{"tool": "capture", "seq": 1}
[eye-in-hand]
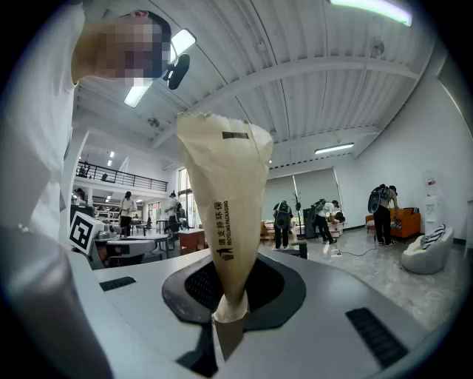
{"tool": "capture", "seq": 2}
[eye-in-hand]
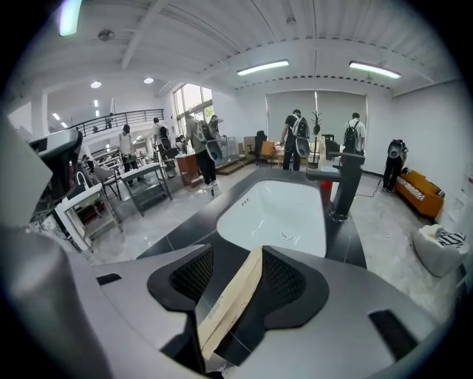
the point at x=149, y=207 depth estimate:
200 cm
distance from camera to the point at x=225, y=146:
440 cm
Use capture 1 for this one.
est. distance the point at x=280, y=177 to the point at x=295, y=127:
283 cm
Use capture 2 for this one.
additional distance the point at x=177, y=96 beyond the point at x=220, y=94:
78 cm
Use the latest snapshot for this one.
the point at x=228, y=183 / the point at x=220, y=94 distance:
432 cm
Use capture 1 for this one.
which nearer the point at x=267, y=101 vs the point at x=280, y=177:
The point at x=267, y=101
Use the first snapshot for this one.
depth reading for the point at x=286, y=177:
470 cm
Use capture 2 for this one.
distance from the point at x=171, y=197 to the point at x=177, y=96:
640 cm
